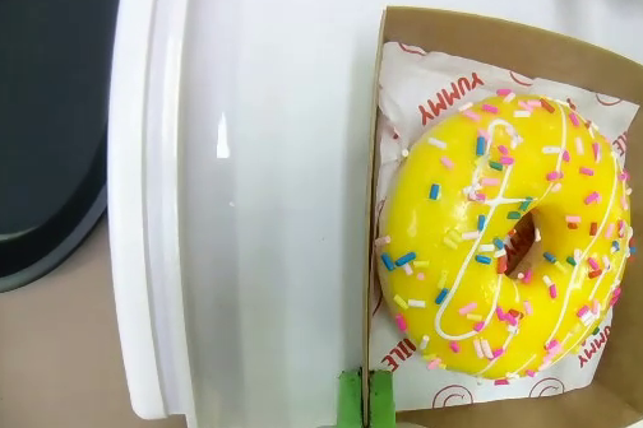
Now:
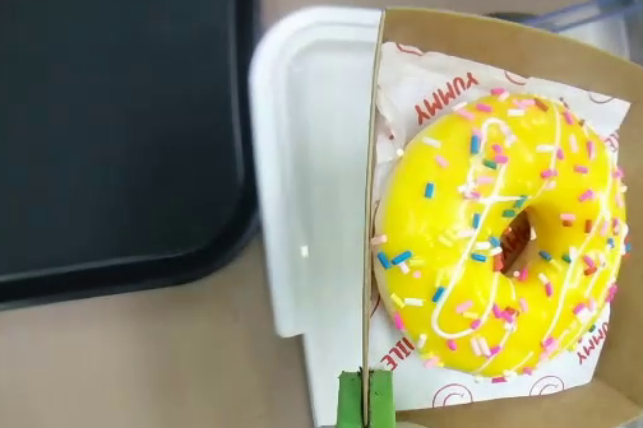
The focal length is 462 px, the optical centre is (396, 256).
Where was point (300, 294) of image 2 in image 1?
[174, 345]
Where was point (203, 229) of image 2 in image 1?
[38, 201]
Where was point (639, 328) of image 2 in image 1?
moved
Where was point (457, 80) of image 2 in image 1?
moved
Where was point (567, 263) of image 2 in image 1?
moved
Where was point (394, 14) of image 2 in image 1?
moved
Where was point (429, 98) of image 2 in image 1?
moved
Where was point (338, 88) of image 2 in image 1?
out of view
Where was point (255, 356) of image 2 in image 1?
[125, 426]
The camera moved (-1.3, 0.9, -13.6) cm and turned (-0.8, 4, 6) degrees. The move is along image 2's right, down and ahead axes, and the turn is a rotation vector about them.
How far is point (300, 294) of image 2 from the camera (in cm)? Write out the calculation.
Same point in image 1: (174, 345)
Lens distortion: too large to triangulate
Estimated depth: about 24.7 cm
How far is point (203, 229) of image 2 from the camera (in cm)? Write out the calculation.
Same point in image 1: (38, 201)
Lens distortion: too large to triangulate
Estimated depth: about 24.0 cm
